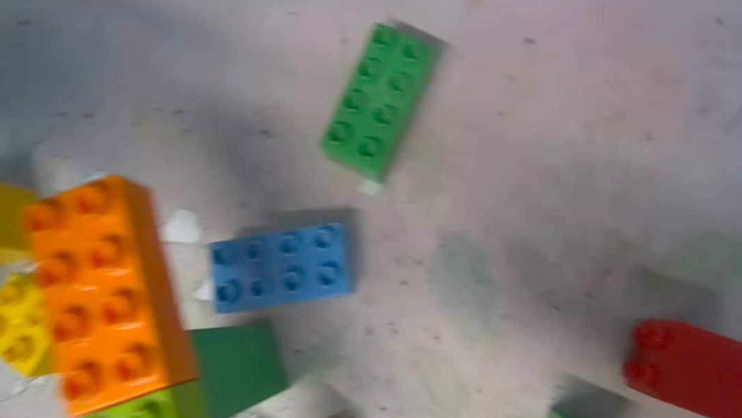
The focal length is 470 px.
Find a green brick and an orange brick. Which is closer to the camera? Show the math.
Green brick: pixel (389, 79), depth ≈ 22.3 cm
Orange brick: pixel (122, 338), depth ≈ 13.7 cm
Compare the depths: 13.7 < 22.3
Answer: orange brick
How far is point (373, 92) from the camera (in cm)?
22.5
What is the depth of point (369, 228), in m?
0.240
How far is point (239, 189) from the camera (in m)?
0.247
